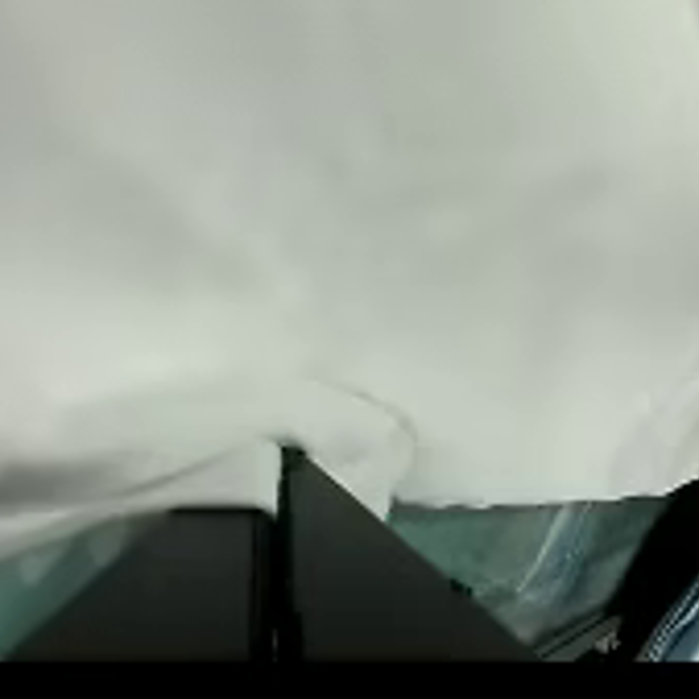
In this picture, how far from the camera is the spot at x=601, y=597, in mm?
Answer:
690
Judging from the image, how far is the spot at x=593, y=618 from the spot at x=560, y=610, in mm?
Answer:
96
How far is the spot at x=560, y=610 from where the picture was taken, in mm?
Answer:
615
